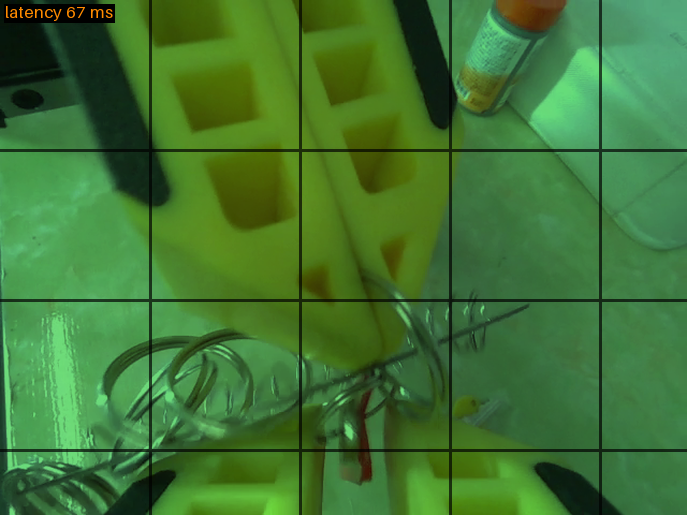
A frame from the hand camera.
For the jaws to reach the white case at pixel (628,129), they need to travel 221mm right, 28mm up and 271mm forward.
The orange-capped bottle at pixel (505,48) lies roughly 349mm from the fingertips.
